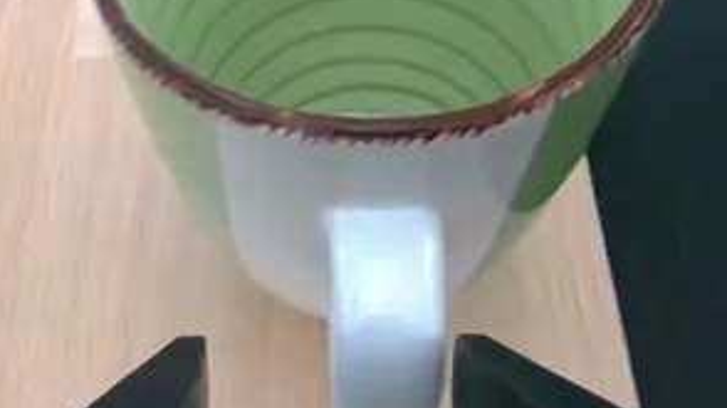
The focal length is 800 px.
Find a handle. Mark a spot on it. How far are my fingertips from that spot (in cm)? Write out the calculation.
Where the fingertips would meet: at (335, 377), depth ≈ 11.0 cm
Handle: at (384, 238), depth ≈ 10.7 cm
Ahead = object depth - fingertip depth = 10.7 - 11.0 = -0.3 cm
Right of the fingertips ≈ 0.6 cm
Down from the fingertips ≈ -1.9 cm
Straight-line distance = √(ahead² + right² + down²) = √((-0.3)² + 0.6² + (-1.9)²) = 2.0 cm
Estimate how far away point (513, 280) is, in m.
0.198
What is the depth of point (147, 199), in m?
0.219
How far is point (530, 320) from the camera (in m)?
0.193
